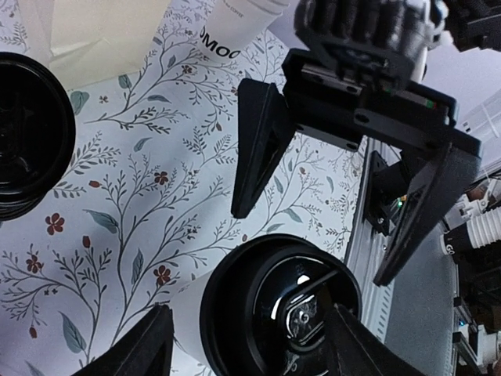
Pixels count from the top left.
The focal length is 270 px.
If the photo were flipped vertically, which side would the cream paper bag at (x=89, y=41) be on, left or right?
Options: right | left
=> left
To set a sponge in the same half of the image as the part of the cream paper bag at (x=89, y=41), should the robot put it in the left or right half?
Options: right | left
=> left
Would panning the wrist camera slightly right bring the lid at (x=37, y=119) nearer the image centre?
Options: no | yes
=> no
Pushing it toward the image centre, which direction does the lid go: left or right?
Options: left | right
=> right
